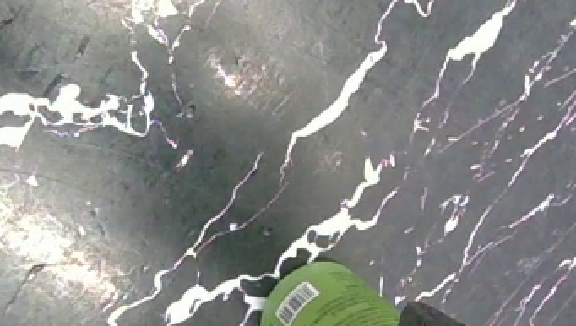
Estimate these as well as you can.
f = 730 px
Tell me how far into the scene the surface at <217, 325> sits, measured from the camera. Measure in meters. 0.305
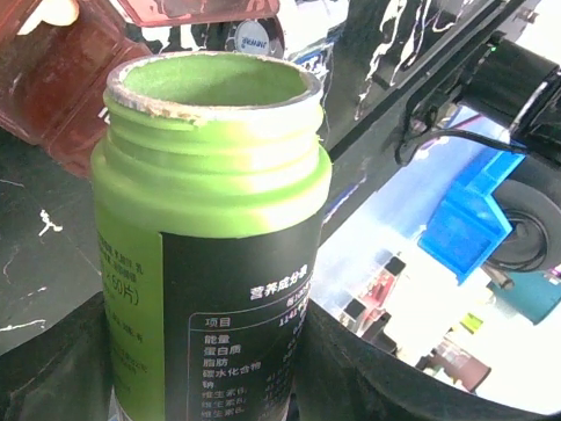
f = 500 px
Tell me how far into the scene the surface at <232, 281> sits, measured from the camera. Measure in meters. 0.092
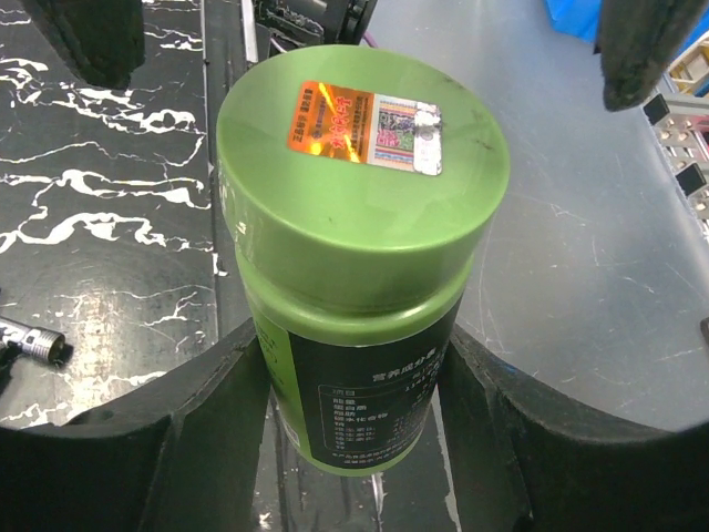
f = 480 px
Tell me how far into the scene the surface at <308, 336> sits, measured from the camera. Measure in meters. 0.088
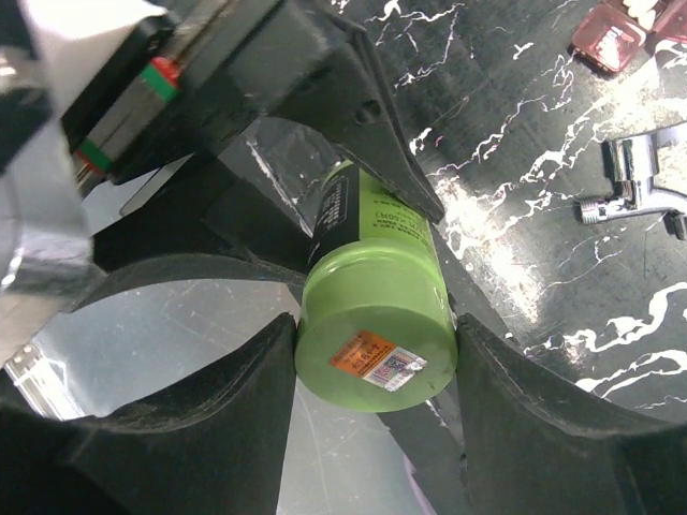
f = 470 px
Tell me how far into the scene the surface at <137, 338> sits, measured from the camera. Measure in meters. 0.565
